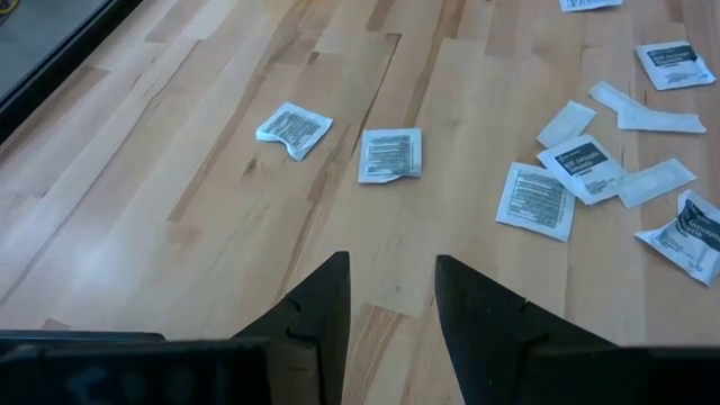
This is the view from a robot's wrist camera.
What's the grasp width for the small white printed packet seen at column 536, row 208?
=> 0.050 meters or so.
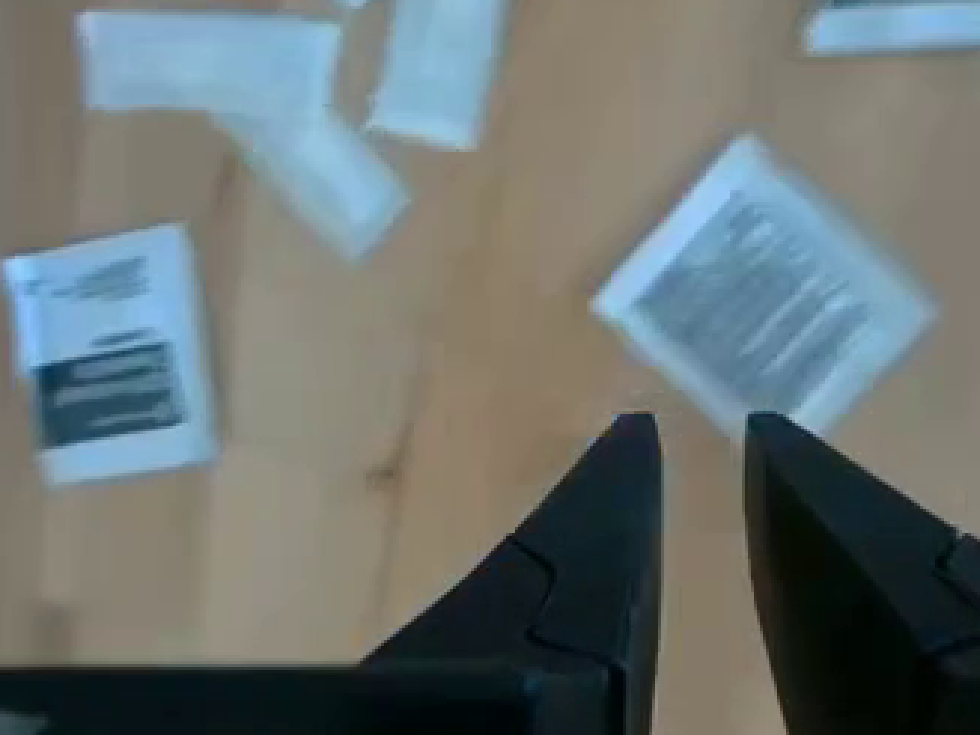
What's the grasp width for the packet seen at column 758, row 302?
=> 0.056 meters or so.
